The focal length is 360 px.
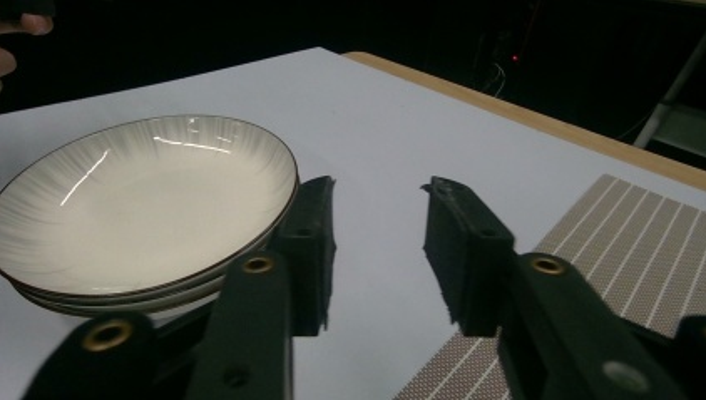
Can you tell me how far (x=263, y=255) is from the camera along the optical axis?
0.07 meters

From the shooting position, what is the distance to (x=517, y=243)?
26.7cm

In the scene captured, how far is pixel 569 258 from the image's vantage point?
25.6 centimetres

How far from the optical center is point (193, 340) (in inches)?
2.64

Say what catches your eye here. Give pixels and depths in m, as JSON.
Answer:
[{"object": "plates", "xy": [141, 200], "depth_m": 0.279}, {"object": "brown striped mat", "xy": [634, 241], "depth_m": 0.272}]

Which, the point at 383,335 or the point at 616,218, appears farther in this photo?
the point at 616,218

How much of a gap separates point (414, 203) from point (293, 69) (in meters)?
0.34

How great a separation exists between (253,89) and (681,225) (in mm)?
471

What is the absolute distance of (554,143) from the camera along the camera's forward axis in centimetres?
39.5

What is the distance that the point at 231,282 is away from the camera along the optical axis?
0.218 ft

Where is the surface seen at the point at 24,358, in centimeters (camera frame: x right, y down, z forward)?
(-17.1, 8.3, 18.8)

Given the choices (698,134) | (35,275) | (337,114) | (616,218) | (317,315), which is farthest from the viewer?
(698,134)

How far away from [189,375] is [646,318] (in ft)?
0.86

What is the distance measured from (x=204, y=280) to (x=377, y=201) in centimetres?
15.6

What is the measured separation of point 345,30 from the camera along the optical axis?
114.9 centimetres

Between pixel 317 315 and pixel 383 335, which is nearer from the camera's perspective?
pixel 317 315

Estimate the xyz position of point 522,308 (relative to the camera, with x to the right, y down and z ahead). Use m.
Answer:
(0.030, 0.019, 0.063)

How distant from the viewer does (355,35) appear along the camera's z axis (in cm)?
119.5
